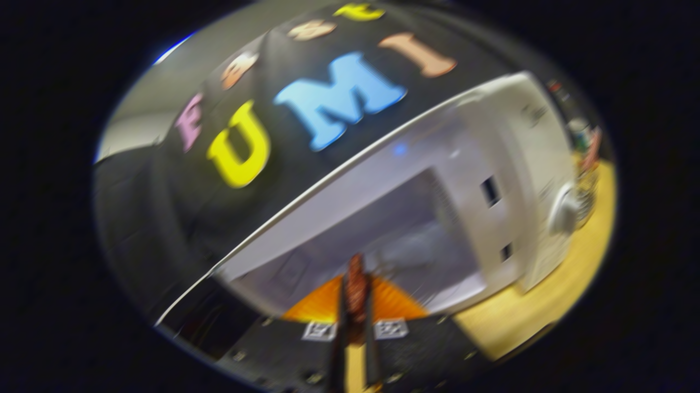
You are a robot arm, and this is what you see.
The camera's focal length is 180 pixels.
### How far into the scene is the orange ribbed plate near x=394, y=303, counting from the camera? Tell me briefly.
Maybe 0.090 meters.

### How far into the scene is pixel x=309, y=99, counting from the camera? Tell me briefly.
Maybe 0.465 meters.

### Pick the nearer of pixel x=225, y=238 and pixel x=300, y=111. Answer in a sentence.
Pixel x=300, y=111 is closer.

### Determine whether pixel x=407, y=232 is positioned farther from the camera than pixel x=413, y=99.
No.

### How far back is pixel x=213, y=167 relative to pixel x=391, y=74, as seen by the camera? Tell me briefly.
0.157 meters farther.

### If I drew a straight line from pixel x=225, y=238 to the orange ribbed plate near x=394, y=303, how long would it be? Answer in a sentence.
I get 0.827 meters.

